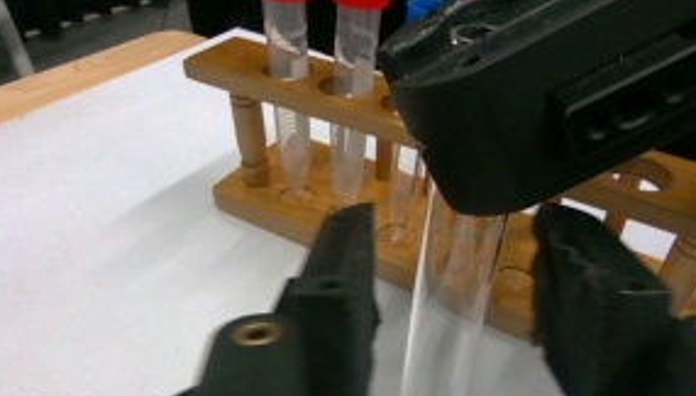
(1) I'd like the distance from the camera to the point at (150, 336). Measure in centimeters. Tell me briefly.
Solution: Relative to the camera, the point at (150, 336) sits at a depth of 23.3 centimeters.
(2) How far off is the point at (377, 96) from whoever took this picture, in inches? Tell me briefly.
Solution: Looking through the camera, the point at (377, 96) is about 8.6 inches away.
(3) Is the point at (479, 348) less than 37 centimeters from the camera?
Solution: yep
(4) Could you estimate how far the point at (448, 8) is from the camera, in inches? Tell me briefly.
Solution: The range from the camera to the point at (448, 8) is 3.6 inches.
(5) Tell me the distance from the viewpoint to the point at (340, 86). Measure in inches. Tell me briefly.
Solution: The point at (340, 86) is at a depth of 8.7 inches.
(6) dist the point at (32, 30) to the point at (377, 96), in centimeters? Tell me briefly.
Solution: The distance of the point at (32, 30) from the point at (377, 96) is about 222.8 centimeters.
